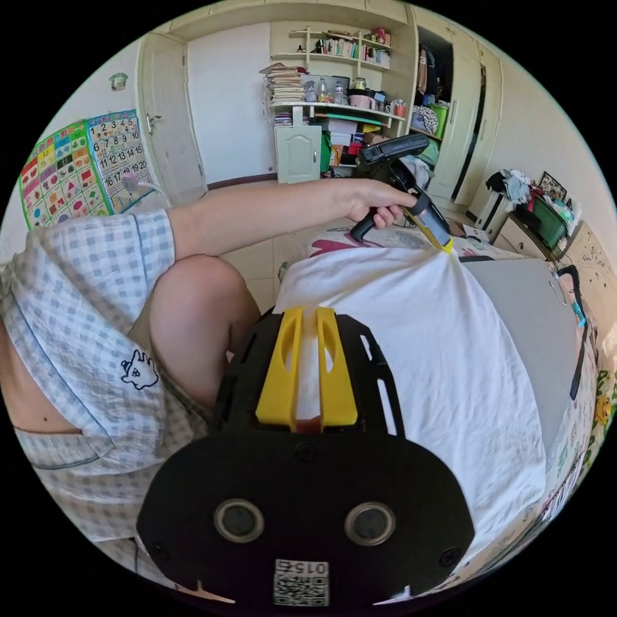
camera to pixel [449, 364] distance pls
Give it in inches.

6.5

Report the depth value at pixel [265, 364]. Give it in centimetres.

7.9

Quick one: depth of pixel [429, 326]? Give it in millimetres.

192

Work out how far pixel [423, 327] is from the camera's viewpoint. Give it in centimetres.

19.2

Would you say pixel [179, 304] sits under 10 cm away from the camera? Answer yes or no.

No

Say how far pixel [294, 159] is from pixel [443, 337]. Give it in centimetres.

187.7

